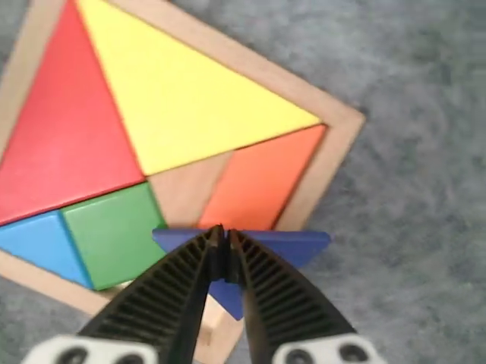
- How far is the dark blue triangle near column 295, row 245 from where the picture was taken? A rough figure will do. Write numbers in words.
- twelve centimetres
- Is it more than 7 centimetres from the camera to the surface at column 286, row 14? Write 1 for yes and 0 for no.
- 1
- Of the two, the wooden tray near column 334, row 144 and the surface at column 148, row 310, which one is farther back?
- the wooden tray near column 334, row 144
